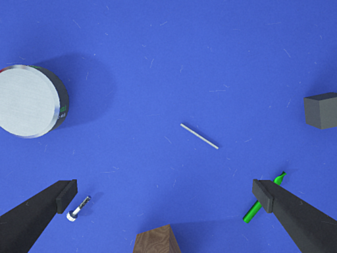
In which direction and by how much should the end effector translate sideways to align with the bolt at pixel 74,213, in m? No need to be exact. left: 0.12 metres
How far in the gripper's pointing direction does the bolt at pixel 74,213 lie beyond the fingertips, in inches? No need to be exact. 7 inches
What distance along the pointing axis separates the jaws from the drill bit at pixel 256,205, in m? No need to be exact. 0.18 metres
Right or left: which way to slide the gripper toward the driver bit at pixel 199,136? right
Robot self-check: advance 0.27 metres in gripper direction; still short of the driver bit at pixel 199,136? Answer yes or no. no
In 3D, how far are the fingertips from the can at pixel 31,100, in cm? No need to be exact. 22 centimetres
